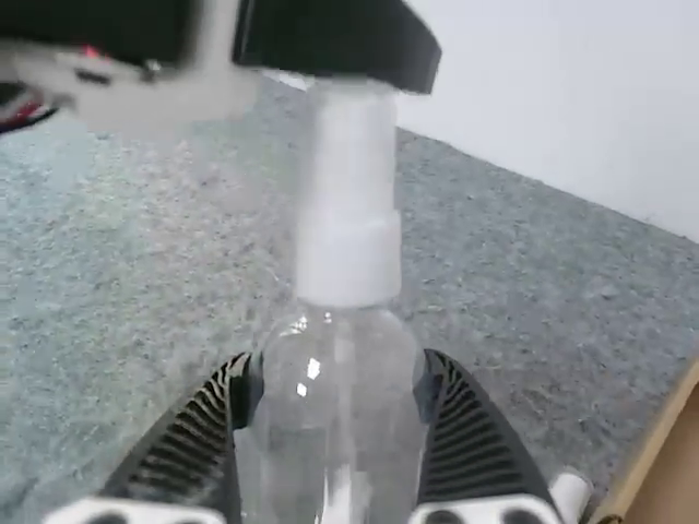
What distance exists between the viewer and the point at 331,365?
0.116 m

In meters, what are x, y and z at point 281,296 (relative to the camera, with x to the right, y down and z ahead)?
(-0.053, 0.023, 0.330)

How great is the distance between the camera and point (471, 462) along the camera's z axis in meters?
0.087

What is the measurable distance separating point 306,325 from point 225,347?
0.641 ft

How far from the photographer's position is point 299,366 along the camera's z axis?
11.7cm

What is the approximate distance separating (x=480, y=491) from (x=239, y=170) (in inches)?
15.49

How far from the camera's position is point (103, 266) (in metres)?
0.345

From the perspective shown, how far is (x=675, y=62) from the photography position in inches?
14.69

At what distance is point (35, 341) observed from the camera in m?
0.298

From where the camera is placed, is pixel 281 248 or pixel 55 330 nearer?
pixel 55 330

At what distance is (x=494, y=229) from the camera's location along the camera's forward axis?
1.343ft

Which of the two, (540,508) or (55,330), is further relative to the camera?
(55,330)

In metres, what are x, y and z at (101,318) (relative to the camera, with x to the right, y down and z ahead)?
(-0.162, 0.035, 0.310)

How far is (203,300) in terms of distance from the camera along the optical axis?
1.065 feet

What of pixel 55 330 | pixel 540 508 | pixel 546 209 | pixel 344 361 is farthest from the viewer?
pixel 546 209

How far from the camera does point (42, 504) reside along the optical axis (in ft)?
0.759

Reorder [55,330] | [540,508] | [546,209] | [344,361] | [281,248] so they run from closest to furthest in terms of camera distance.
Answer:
[540,508]
[344,361]
[55,330]
[281,248]
[546,209]

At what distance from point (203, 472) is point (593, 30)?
1.434 feet

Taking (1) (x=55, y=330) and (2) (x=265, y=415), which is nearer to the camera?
(2) (x=265, y=415)

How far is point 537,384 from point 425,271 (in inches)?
4.51

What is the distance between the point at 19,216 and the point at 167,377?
0.687ft

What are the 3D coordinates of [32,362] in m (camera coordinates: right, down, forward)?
(-0.190, 0.058, 0.287)

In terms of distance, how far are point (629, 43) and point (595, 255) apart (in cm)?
16.7
